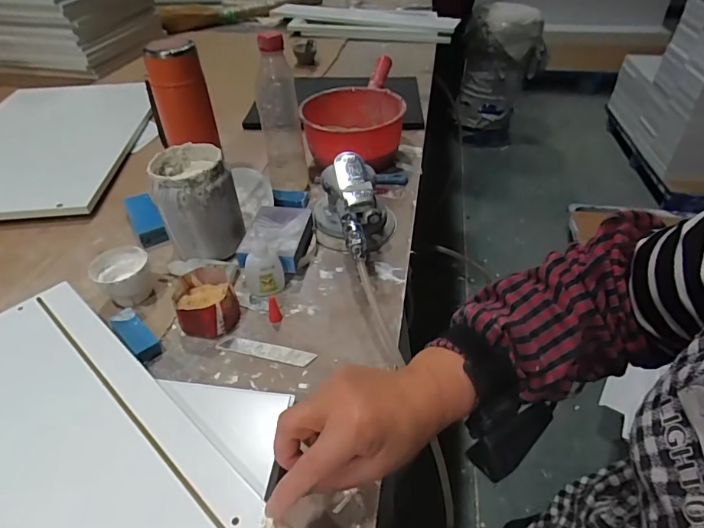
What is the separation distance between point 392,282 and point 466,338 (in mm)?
201

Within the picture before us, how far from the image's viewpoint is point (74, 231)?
0.636 m

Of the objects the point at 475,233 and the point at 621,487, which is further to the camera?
the point at 475,233

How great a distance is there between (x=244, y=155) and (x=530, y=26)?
2084 mm

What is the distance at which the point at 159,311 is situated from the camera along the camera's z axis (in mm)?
512

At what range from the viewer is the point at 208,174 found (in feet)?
1.650

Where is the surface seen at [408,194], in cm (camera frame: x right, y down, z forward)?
(8.6, -10.6, 69.5)

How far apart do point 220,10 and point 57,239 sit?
4.035 ft

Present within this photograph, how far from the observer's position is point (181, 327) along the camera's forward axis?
48.3 cm

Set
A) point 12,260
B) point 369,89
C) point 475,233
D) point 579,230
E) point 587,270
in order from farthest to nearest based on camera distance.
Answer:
point 475,233, point 579,230, point 369,89, point 12,260, point 587,270

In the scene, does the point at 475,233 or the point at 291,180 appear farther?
the point at 475,233

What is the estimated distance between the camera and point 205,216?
1.722 feet

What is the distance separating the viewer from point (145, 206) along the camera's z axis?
25.10 inches

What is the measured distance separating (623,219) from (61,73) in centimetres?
133.4

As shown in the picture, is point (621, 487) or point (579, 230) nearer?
point (621, 487)

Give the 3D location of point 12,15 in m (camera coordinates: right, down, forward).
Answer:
(-0.786, -0.575, 1.053)

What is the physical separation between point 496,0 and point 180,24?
5.816 feet

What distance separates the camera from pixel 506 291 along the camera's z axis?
367 millimetres

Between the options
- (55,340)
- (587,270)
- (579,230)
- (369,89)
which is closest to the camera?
(587,270)

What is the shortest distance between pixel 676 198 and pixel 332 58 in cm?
167.3

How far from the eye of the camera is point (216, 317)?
0.467 metres

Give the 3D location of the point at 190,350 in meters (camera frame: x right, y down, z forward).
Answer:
(-0.168, 0.090, 0.474)

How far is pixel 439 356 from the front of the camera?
34.6 centimetres
